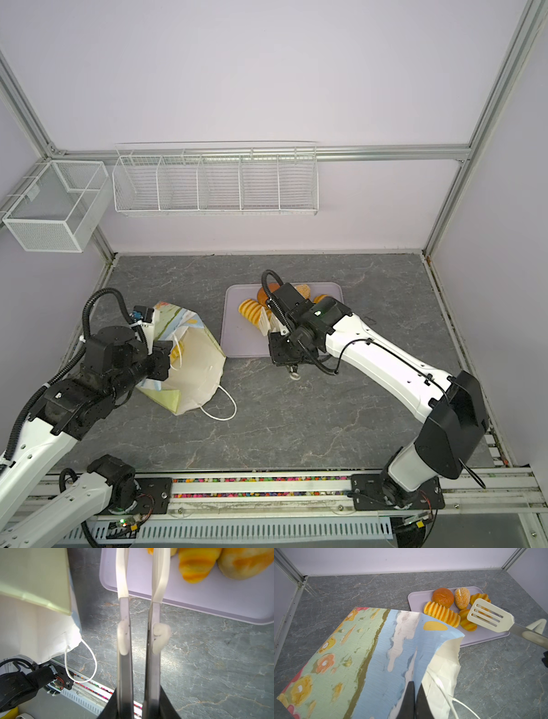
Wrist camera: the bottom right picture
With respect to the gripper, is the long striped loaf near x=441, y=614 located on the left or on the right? Right.
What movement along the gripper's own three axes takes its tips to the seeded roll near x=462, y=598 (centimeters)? Right by 21.4 cm; up by 2.6 cm; forward by 35.6 cm.
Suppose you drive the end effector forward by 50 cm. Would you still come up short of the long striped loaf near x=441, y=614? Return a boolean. False
